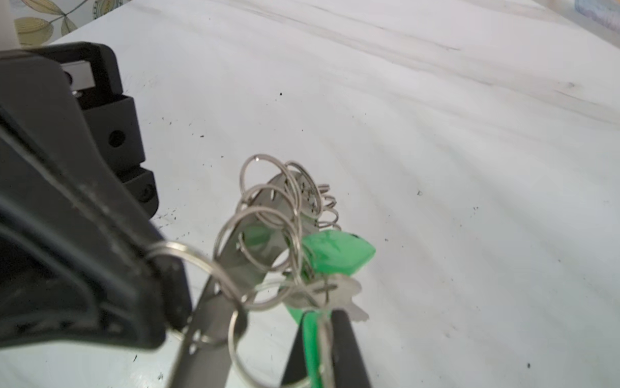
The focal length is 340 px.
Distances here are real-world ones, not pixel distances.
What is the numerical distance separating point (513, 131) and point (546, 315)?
0.513ft

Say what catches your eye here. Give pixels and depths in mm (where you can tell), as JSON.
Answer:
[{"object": "large flat grey metal keyring", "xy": [202, 338]}, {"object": "green-tagged metal key", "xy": [314, 375], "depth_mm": 77}, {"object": "white marble worktop", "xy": [507, 125], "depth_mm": 331}]

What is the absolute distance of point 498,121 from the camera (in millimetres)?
334

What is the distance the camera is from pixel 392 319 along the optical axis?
0.937 ft

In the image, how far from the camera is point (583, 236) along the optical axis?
28.4 cm

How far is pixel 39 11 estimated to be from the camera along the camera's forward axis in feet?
1.643

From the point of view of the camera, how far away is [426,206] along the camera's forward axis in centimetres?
31.3

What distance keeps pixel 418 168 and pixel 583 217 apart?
0.141 metres

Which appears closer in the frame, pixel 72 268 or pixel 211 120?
pixel 72 268

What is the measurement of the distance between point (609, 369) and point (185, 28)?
0.547 m

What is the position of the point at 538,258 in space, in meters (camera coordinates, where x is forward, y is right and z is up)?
(0.284, 0.188, -0.048)

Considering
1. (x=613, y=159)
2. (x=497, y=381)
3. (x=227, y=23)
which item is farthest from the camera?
(x=227, y=23)

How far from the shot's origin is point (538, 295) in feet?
0.901

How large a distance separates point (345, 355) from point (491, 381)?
23.5 cm

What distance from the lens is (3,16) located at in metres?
0.102

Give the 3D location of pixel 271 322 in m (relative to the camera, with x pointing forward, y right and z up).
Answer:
(0.299, -0.031, -0.095)

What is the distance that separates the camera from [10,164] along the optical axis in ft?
0.234
